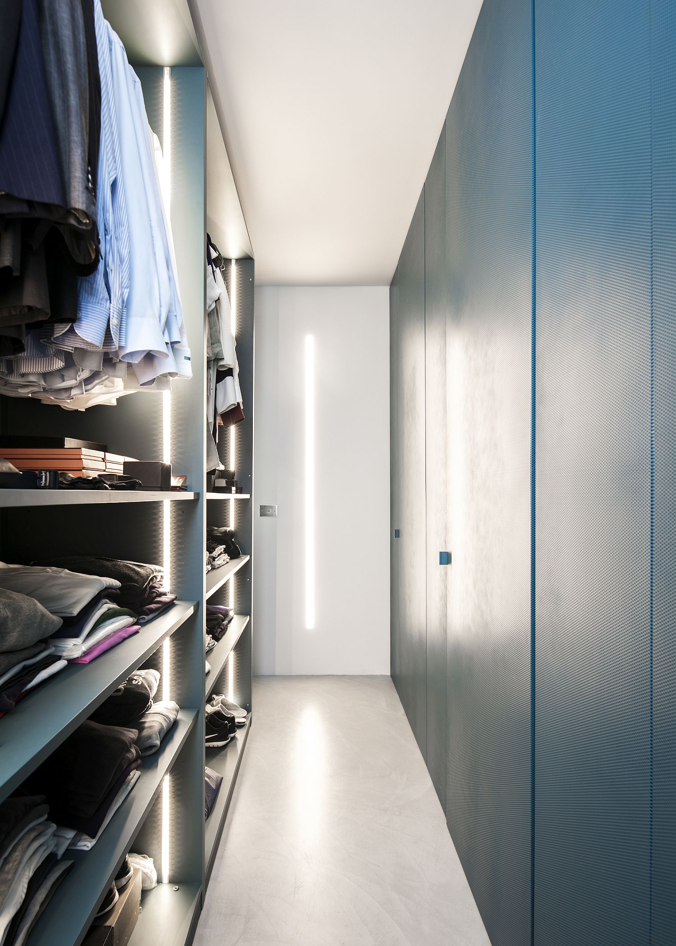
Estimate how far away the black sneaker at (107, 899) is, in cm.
131.1
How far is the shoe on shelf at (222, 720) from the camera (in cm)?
281.6
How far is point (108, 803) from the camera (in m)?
1.18
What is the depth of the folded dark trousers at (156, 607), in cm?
155.8
